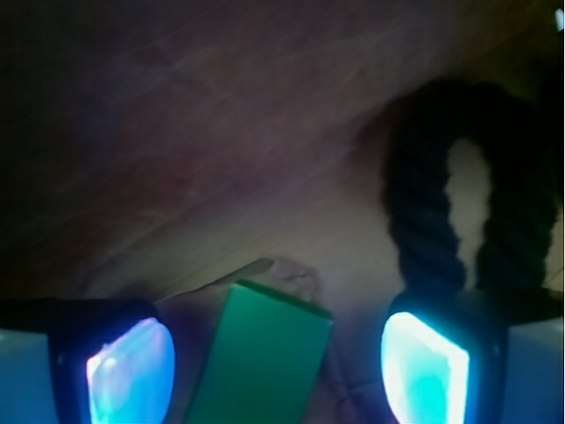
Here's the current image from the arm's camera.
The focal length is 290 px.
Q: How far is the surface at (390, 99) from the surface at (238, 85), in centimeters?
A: roughly 5.2 centimetres
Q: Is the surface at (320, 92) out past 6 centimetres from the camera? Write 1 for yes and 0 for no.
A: 1
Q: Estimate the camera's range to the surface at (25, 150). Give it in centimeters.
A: roughly 9.2 centimetres
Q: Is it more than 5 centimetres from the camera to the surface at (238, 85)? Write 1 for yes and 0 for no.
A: 1
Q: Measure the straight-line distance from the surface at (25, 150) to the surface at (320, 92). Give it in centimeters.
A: roughly 10.1 centimetres
